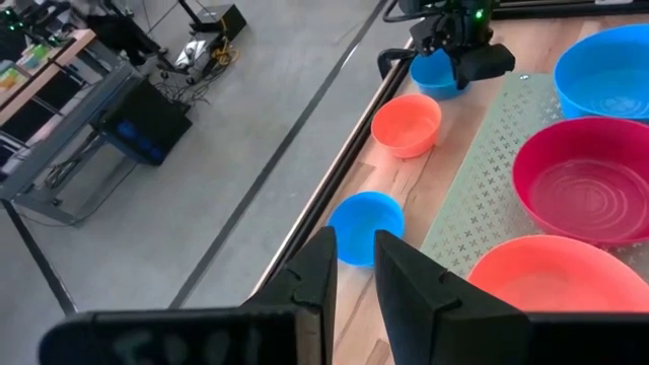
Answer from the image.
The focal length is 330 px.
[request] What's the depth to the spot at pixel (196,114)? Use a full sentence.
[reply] Relative to the camera, the spot at pixel (196,114) sits at a depth of 278.3 centimetres.
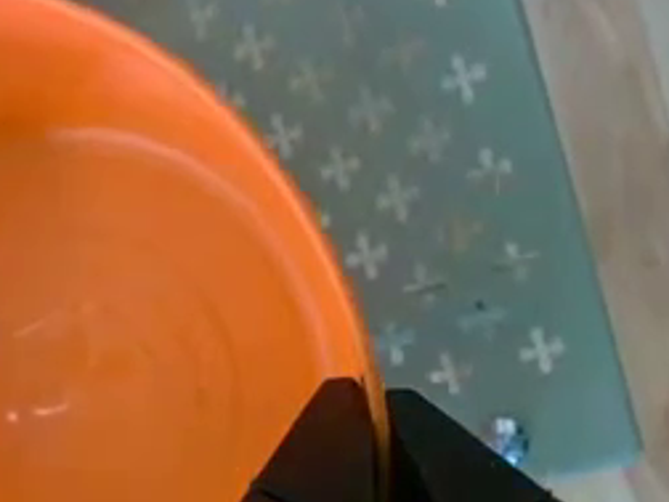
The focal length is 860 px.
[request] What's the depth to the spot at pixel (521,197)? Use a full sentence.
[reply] Relative to the camera, the spot at pixel (521,197) sits at a depth of 27.5 centimetres.
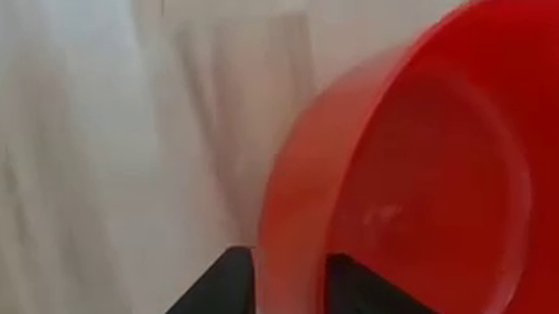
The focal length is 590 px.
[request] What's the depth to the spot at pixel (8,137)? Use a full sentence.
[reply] Relative to the camera, the spot at pixel (8,137) sits at a depth of 11.7 centimetres.
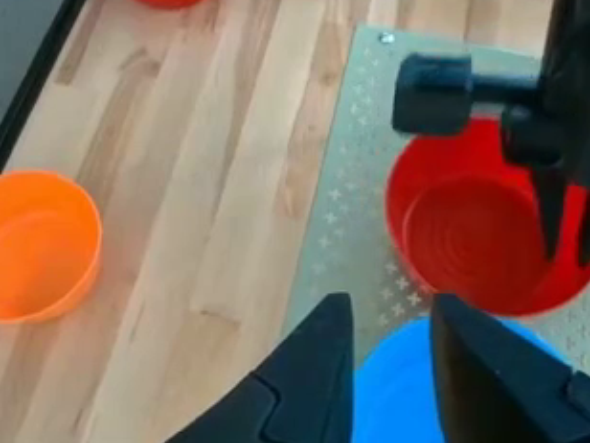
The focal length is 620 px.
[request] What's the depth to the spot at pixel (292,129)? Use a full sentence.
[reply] Relative to the camera, the spot at pixel (292,129) sits at a depth of 55.8 centimetres.
